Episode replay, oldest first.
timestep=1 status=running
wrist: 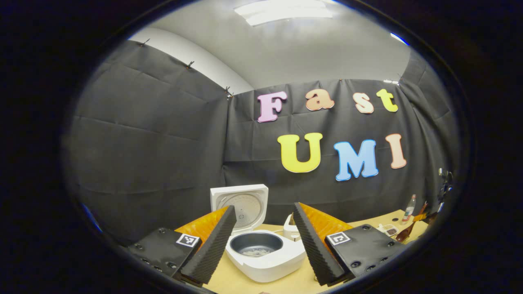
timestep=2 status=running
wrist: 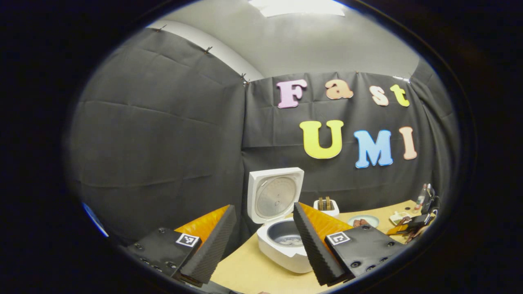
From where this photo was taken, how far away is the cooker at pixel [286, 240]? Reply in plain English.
About 44.7 centimeters.
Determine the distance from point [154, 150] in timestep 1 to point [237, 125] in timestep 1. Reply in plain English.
84.4 centimeters or so.
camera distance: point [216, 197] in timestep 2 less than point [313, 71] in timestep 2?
yes
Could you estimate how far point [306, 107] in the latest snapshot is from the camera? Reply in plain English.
Close to 102.6 centimeters.
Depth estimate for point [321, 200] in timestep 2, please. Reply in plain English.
I'd estimate 64.4 centimeters.
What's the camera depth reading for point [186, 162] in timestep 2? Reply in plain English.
Somewhere near 68.4 centimeters.
